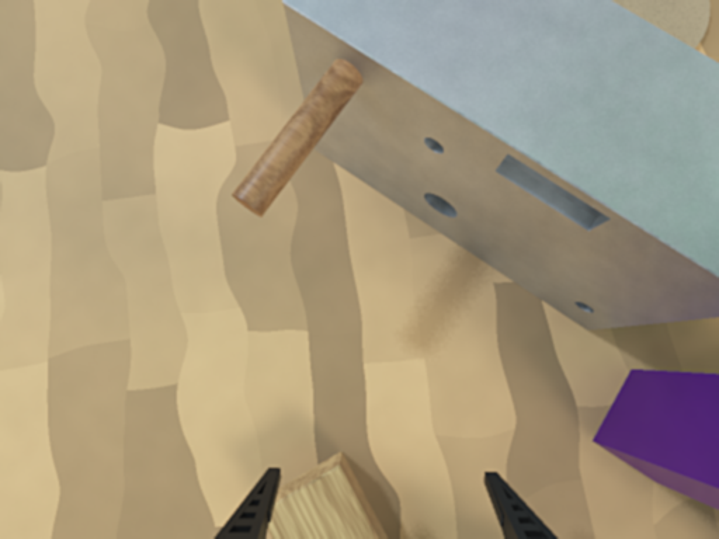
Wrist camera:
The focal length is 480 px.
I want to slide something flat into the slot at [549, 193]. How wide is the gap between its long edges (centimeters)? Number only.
1.5
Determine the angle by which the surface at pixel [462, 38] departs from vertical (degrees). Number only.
90
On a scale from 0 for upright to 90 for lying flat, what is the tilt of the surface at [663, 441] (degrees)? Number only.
0
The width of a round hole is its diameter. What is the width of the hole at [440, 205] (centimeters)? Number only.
1.9
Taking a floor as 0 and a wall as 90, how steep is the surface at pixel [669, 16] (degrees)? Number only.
0
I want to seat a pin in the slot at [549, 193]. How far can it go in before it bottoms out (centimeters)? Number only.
0.6
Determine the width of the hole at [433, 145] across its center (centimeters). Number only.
0.9
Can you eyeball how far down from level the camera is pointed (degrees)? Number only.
80
